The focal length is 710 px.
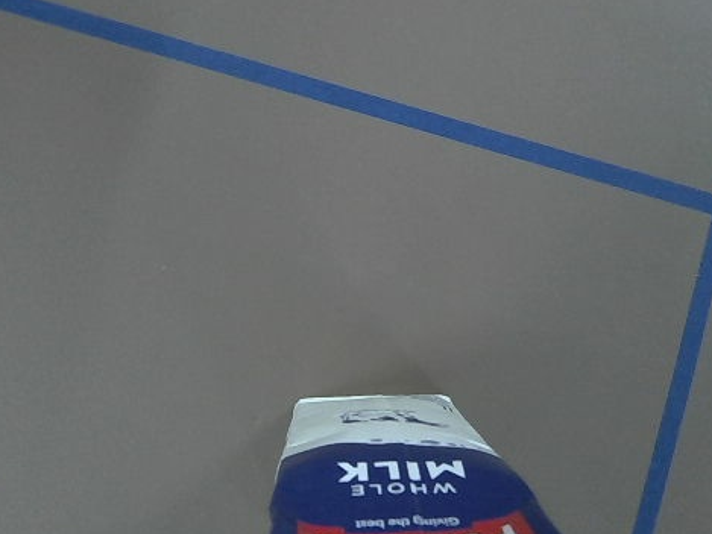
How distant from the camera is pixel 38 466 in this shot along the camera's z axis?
0.332 meters

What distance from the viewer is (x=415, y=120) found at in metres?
0.343

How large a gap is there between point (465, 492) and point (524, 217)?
0.180 meters

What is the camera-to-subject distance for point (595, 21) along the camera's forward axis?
1.143 ft

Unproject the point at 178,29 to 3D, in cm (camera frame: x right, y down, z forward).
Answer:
(-8.5, -11.3, 34.1)

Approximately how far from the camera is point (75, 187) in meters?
0.337

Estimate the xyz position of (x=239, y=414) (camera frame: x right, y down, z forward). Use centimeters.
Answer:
(-5.5, 7.0, 33.6)

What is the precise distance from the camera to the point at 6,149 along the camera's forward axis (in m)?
0.336

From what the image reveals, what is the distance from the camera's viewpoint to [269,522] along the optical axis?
33.6 centimetres

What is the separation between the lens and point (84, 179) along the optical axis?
337 millimetres

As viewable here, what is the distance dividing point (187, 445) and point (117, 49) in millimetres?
191

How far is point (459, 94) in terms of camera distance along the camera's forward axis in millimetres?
345

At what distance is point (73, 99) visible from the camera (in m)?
0.338

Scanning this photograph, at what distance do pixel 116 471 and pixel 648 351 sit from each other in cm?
26.3

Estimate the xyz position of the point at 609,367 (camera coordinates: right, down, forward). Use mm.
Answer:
(124, 49, 343)

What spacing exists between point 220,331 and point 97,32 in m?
0.154

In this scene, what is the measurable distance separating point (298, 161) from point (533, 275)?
127 mm

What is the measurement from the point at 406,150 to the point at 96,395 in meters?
0.187
